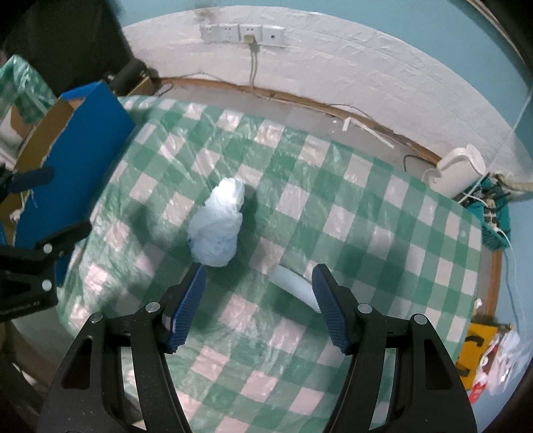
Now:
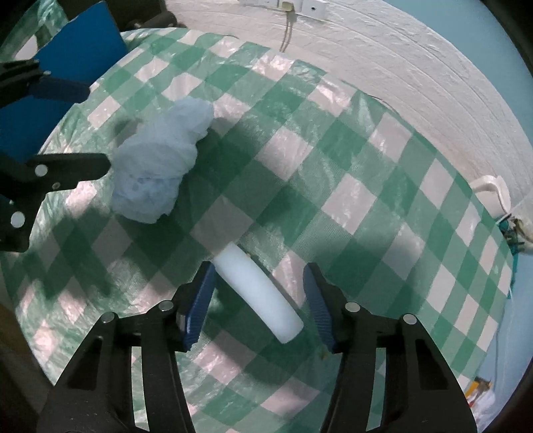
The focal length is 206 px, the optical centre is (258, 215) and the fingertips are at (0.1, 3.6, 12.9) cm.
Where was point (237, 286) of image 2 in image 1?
[287, 288]
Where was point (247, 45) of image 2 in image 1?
[245, 118]
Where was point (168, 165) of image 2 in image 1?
[231, 230]
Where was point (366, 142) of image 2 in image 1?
[342, 179]
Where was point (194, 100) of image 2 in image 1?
[229, 180]
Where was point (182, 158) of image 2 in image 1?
[237, 223]
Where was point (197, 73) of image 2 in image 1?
[214, 148]
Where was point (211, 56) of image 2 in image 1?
[219, 131]
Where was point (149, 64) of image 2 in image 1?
[167, 141]
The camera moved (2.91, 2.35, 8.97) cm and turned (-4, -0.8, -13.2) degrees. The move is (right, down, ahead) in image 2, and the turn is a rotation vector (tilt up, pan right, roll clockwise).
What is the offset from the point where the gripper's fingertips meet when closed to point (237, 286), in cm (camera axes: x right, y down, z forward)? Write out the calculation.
Same point in image 1: (287, 288)
Lens distortion: small
Corrected for the turn = (287, 288) rotated by (4, 0.8, 13.2) degrees = (274, 277)
Shift in x = 274 − 237 = 37 px
Pixels from centre = 274 − 258 = 16 px
Depth = (focal length × move right − pixels from centre × move ahead) ÷ shift = (206 × 2.91 − 16 × 8.97) ÷ 37 = (599.46 − 143.52) ÷ 37 = 455.94 ÷ 37 = 12.3 cm
Right of the camera ≈ -1.3 cm
Down from the camera ≈ 4.4 cm
Offset = (right, down, depth) − fingertips = (-1.3, 4.4, 12.3) − (0.1, 3.6, 12.9) = (-1.4, 0.8, -0.6) cm
Between the fingers? yes
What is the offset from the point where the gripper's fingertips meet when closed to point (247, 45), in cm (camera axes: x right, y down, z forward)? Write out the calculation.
Same point in image 1: (245, 118)
Lens distortion: too large to triangulate
Depth ≈ 15.6 cm
Right of the camera ≈ -1.1 cm
Down from the camera ≈ -17.3 cm
Offset = (right, down, depth) − fingertips = (-1.1, -17.3, 15.6) − (0.1, 3.6, 12.9) = (-1.2, -20.9, 2.7) cm
Between the fingers? no
